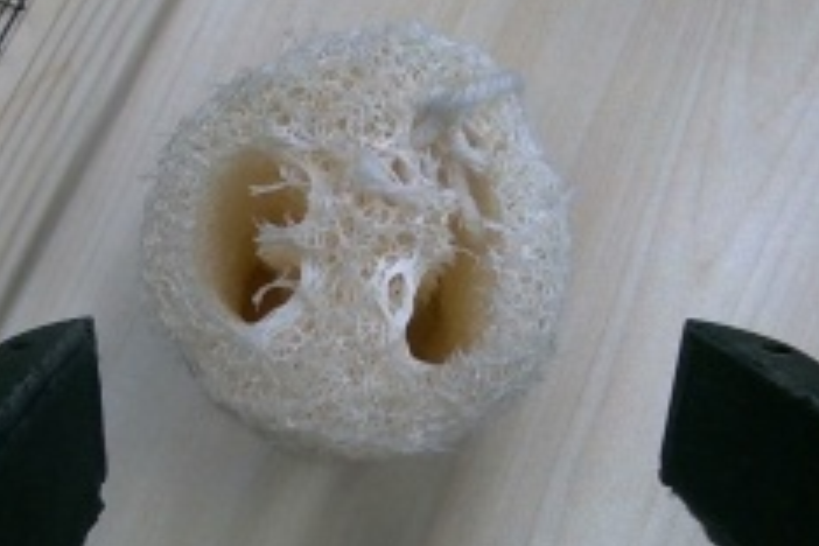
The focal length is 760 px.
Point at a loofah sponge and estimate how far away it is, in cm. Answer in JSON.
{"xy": [358, 208], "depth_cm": 10.6}
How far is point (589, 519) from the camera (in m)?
0.172
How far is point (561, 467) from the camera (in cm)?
17.5
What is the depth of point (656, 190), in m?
0.186
